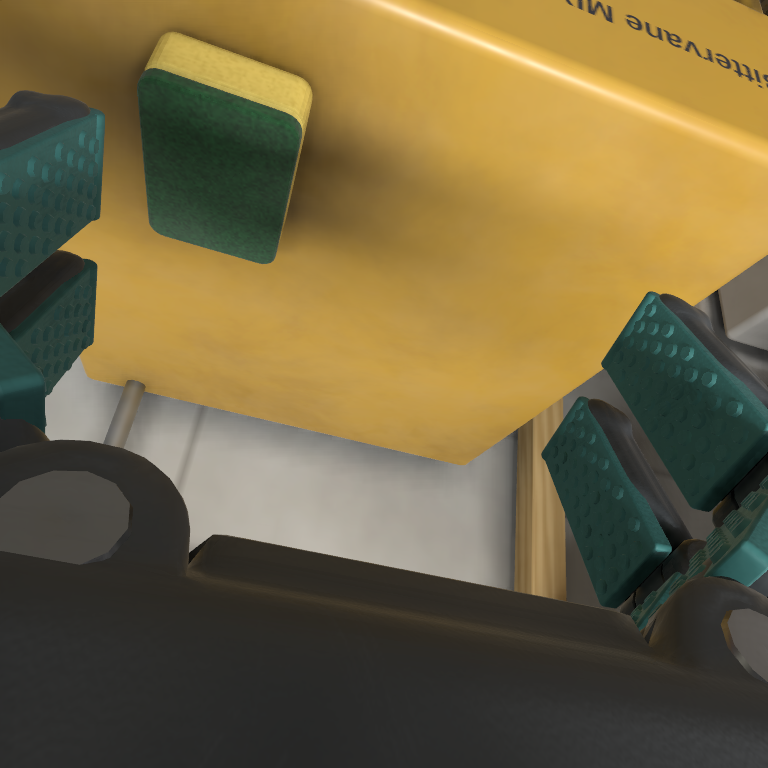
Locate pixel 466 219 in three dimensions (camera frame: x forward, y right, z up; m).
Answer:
(0.306, 0.044, 0.087)

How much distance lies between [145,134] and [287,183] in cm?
6.1

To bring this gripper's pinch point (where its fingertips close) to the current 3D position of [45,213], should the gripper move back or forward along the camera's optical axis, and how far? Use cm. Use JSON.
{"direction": "back", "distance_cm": 3.7}

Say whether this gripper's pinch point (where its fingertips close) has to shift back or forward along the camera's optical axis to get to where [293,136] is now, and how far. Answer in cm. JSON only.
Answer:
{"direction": "forward", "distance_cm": 10.6}

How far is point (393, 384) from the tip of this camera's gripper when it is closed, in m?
0.356

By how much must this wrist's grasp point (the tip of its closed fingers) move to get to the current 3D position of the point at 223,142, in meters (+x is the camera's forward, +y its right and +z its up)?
(0.113, -0.063, 0.085)

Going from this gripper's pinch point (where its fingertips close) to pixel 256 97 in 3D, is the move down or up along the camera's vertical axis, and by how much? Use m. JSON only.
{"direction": "up", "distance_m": 0.099}

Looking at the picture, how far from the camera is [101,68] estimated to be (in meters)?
0.254

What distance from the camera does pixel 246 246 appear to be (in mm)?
299

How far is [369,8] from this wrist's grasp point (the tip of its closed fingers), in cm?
15.4

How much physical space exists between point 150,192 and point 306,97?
0.290ft

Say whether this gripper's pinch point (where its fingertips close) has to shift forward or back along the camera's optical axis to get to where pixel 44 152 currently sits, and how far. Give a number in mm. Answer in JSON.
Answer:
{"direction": "back", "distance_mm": 42}

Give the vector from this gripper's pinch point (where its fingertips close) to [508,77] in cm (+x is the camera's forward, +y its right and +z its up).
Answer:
(10.6, 5.4, 10.9)

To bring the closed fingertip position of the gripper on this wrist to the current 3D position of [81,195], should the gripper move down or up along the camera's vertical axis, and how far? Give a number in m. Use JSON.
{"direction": "up", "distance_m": 0.018}

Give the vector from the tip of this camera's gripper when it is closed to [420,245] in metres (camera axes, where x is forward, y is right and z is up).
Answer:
(0.200, 0.025, 0.063)

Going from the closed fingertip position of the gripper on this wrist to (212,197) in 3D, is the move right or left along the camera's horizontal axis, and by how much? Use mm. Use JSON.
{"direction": "left", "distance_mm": 76}

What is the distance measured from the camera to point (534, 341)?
0.400 meters

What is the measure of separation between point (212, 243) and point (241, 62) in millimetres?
92

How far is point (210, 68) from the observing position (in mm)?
230

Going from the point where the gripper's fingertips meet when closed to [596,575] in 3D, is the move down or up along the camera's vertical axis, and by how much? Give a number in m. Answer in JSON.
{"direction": "down", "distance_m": 0.055}
